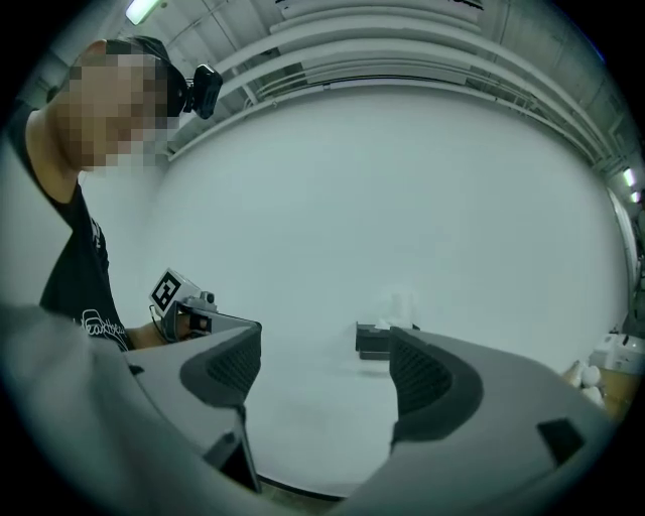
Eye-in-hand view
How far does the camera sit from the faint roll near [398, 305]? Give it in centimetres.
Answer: 44.0
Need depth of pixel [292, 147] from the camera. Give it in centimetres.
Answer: 71.9
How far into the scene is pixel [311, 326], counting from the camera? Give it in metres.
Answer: 0.491
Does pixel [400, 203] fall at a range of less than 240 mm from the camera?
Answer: No.
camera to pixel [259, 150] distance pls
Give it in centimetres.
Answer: 78.7
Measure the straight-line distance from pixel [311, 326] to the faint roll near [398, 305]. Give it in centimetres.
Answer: 29.2
